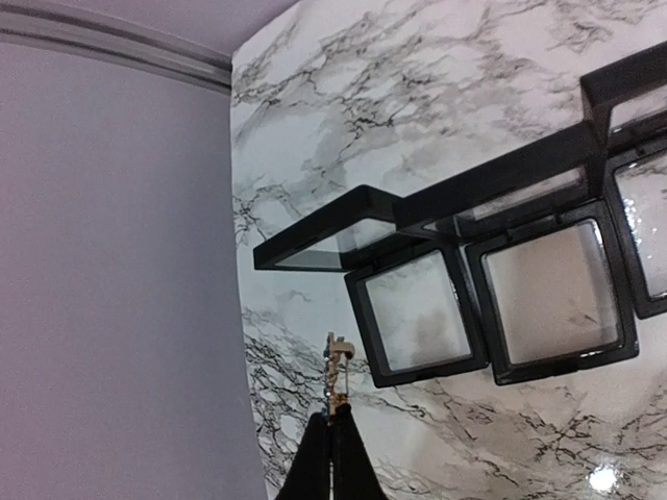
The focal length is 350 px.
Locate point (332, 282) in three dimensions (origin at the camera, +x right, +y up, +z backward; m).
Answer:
(0.002, -0.025, -0.226)

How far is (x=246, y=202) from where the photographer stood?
288 mm

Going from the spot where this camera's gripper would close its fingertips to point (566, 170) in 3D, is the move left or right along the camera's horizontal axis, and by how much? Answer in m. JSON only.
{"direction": "right", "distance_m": 0.065}

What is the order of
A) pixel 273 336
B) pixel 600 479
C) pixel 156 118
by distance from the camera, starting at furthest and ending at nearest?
pixel 156 118 > pixel 273 336 > pixel 600 479

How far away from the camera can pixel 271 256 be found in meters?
0.155

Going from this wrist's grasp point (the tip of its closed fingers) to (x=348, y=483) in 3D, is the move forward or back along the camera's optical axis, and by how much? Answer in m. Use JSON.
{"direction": "back", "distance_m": 0.033}

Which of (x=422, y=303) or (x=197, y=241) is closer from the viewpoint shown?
(x=422, y=303)

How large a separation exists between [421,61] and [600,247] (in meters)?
0.140

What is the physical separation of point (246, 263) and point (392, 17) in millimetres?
216

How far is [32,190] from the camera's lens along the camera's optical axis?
205 millimetres

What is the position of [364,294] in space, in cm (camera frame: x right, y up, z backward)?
(1.9, -2.9, -20.3)

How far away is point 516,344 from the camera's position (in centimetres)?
14.9

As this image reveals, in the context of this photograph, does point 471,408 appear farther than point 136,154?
No

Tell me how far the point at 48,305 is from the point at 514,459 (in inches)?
12.56

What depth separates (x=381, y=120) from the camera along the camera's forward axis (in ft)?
0.667

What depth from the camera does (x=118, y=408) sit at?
0.230 meters

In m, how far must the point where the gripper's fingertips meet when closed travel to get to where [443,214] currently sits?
0.072

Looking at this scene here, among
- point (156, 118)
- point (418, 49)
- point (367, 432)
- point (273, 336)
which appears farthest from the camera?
point (156, 118)

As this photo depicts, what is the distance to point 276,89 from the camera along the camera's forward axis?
0.880 feet

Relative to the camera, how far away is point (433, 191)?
10.5 centimetres

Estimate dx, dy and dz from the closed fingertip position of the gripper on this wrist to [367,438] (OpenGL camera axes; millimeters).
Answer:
(23, -72, -113)

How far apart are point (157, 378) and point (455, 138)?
28.5 centimetres

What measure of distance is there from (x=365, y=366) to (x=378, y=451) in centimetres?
5.9

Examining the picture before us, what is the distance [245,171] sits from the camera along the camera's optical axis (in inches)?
11.49

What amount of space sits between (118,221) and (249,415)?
219 millimetres

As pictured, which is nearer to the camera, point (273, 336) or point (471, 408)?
point (471, 408)

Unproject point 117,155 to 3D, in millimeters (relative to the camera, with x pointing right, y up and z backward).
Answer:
(-186, 77, -265)
